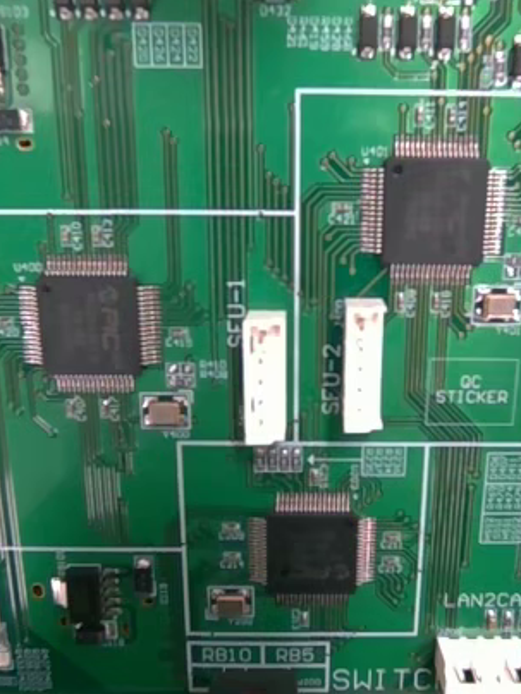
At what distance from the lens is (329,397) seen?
0.069 meters

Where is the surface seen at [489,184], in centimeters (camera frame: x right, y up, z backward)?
(2.1, 1.5, -6.3)

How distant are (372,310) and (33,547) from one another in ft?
0.148

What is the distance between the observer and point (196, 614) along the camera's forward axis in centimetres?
7.6

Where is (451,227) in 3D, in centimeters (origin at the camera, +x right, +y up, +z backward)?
(1.8, 1.1, -6.3)

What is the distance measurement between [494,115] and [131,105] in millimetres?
33

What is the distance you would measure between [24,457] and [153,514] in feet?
0.048

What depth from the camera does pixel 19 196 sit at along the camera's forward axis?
6.6 centimetres

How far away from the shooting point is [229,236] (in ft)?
0.215

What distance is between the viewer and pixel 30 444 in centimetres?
7.2

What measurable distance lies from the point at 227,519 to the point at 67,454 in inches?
0.72

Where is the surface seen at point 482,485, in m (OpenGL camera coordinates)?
(0.024, -0.015, -0.070)

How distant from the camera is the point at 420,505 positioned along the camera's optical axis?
0.071 m

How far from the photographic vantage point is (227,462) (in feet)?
0.234

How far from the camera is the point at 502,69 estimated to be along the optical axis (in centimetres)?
6.0

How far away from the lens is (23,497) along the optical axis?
2.89 inches
